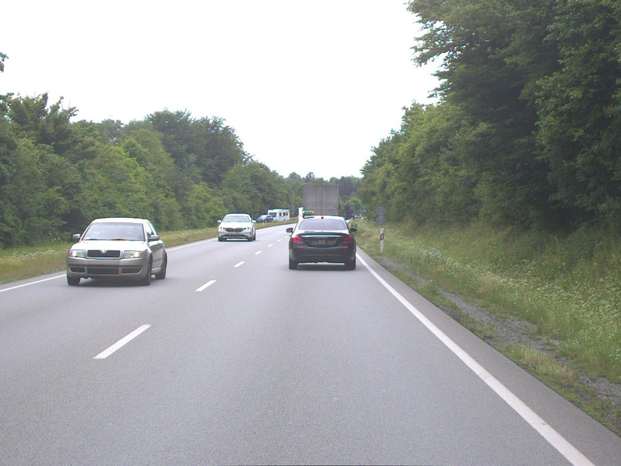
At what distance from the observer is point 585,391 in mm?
11498

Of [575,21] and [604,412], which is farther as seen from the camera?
[575,21]

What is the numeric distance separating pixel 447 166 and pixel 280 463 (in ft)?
213

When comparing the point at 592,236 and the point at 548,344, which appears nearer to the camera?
the point at 548,344

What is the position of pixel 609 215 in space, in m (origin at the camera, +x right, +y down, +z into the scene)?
(7.70, -0.45, 34.18)

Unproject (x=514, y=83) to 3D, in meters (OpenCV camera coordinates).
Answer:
(5.62, -4.10, 36.71)

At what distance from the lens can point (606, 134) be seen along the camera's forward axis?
31681 mm

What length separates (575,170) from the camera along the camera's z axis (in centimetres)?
3427

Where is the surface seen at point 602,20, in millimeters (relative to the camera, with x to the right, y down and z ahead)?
(6181, -4463, 28125)

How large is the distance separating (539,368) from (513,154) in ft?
85.7

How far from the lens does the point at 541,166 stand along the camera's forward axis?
3632cm

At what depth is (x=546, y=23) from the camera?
29890 millimetres

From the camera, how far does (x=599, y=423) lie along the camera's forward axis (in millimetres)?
9694

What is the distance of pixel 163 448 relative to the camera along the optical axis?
8687 millimetres

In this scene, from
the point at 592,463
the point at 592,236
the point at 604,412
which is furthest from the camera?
the point at 592,236

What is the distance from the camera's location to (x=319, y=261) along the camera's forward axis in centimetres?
3468

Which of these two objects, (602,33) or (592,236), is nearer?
(602,33)

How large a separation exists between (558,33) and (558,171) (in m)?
4.59

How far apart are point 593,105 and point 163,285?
9672 mm

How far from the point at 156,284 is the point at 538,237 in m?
16.5

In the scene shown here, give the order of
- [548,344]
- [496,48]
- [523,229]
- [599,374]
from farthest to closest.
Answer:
[523,229], [496,48], [548,344], [599,374]

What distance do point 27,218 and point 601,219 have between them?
43876 mm

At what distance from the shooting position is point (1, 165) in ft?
207
